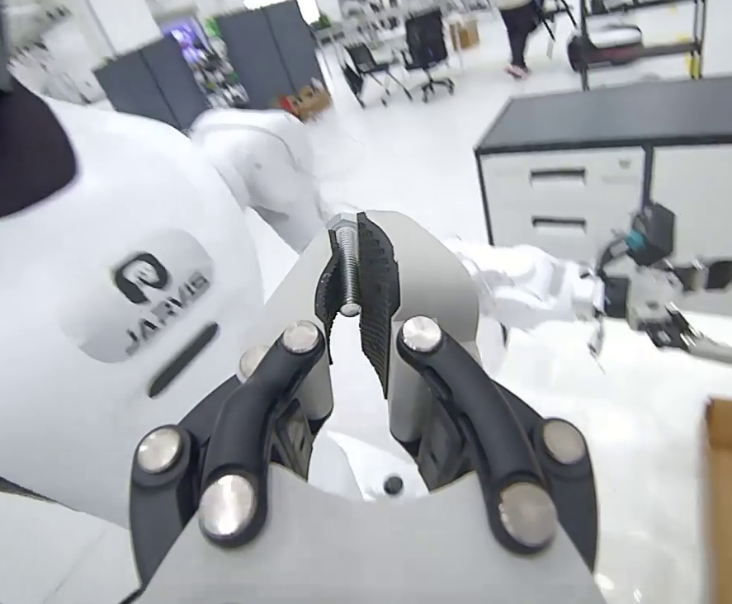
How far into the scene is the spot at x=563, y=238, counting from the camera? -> 92.3 centimetres or so.
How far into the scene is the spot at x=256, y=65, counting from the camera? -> 375.5 centimetres or so.
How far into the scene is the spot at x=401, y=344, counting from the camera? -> 8.8 centimetres or so.
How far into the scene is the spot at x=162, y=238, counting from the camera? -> 28.7 centimetres or so.
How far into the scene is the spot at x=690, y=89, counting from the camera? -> 77.1 centimetres or so.
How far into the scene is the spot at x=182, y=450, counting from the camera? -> 7.5 centimetres or so.
